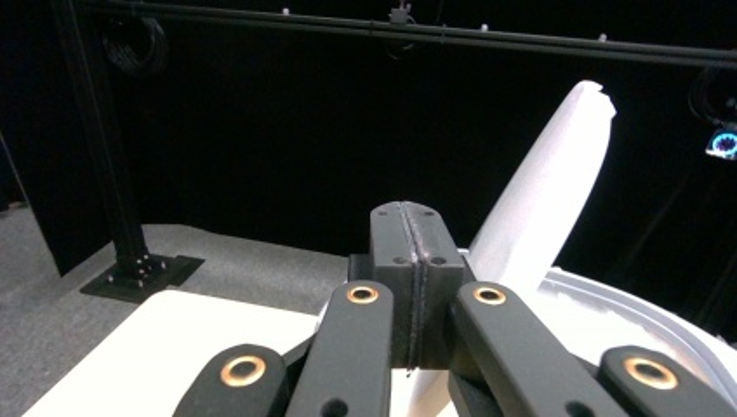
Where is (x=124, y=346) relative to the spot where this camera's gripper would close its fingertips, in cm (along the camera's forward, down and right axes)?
(36.1, 16.7, -32.0)

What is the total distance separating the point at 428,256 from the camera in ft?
0.284

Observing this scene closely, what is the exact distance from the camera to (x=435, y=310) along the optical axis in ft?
0.275

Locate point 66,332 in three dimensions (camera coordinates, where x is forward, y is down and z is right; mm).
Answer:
(1324, 438, -1068)

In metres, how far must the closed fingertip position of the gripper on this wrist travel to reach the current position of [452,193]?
1.211

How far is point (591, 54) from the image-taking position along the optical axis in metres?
0.944

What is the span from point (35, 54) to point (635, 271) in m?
2.035

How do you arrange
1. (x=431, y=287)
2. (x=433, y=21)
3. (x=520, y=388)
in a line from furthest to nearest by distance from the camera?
(x=433, y=21) → (x=431, y=287) → (x=520, y=388)

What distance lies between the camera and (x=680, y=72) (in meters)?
0.983

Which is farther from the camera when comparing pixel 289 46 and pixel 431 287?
pixel 289 46

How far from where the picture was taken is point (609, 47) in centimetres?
93.7

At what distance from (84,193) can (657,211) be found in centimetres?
195.5

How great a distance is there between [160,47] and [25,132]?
488 millimetres

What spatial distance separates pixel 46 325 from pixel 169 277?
418 millimetres

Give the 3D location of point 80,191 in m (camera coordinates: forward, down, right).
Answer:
(1.361, -0.062, -1.047)

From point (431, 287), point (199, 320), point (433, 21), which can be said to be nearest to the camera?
point (431, 287)

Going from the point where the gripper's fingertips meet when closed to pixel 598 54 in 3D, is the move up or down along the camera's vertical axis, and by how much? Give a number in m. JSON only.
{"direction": "up", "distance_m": 0.395}

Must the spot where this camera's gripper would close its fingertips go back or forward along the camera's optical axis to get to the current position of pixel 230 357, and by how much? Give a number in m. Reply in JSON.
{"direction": "back", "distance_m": 0.056}

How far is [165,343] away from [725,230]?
4.816 feet

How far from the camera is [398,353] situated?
0.083 m

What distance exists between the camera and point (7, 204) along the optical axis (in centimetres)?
206.3

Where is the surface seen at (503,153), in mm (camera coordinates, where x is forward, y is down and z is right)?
(1185, -173, 423)

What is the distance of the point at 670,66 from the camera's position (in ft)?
3.212

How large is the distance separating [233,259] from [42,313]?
69.9 cm

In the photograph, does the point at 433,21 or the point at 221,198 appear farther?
the point at 221,198

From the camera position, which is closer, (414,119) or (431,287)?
(431,287)

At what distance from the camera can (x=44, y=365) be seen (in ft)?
3.943
